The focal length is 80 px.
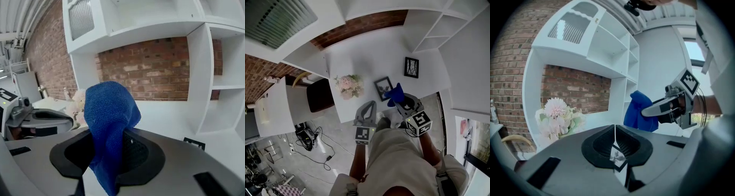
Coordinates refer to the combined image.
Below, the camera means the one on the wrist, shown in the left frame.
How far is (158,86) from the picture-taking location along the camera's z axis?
2.009 feet

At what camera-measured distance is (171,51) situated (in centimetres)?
47.6

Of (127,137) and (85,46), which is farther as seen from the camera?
(85,46)

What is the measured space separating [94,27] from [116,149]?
43.3 centimetres

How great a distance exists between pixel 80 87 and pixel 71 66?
0.56 meters

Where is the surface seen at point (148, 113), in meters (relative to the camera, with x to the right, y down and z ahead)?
(0.190, 0.115, 0.602)

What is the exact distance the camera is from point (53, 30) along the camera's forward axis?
2.134 ft

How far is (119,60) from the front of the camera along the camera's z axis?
615 millimetres

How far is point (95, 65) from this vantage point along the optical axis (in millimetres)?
613

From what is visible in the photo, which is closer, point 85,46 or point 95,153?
point 95,153

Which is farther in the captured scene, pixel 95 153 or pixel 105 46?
pixel 105 46

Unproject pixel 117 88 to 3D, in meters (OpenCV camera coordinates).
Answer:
(-0.006, -0.012, 0.104)

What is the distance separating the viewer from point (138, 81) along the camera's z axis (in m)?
0.64

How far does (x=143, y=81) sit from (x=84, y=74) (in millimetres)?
455

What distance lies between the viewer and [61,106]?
86.4cm

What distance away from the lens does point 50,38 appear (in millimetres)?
730

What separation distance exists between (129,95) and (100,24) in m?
0.35
